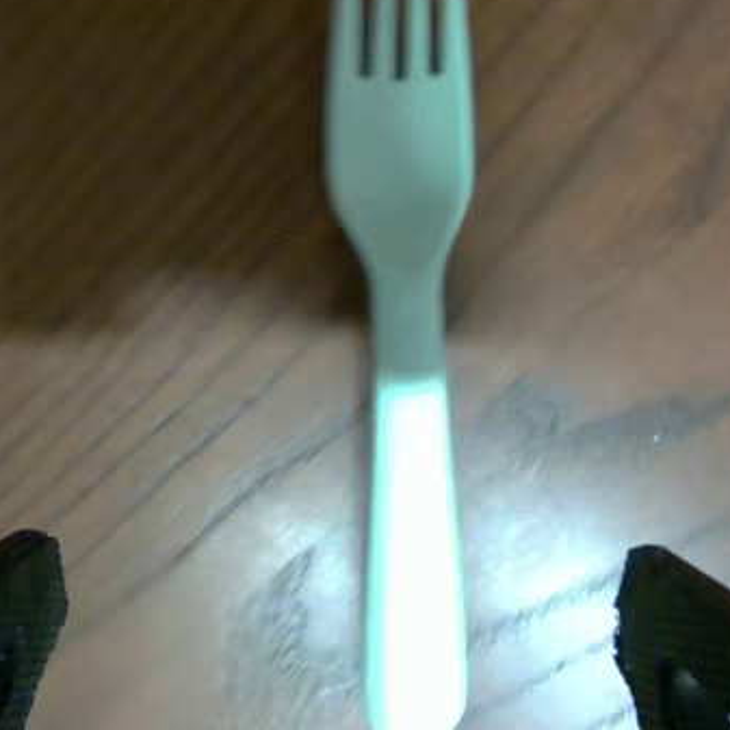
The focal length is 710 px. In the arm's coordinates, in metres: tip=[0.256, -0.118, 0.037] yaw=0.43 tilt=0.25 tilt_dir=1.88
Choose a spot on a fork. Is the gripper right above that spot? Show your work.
Fork: pixel (397, 141)
Where the gripper would land: (328, 463)
Error right in the picture ≈ 0.012 m
Error up in the picture ≈ 0.063 m
Picture right, in the arm's axes = (cos(yaw), sin(yaw)) = (cos(0.43), sin(0.43)) = (0.909, 0.417)
Picture up, in the arm's axes = (-sin(yaw), cos(yaw)) = (-0.417, 0.909)
Move = error right · picture right + error up · picture up = 0.012 · (0.909, 0.417) + 0.063 · (-0.417, 0.909) = (-0.015, 0.062) m
Goal = tip + move = (0.256, -0.118) + (-0.015, 0.062) = (0.241, -0.056) m
Length of the move = √((-0.015)² + 0.062²) = 0.064 m
Lined up (within 0.02 m)? 0.064 ≥ 0.02, so no
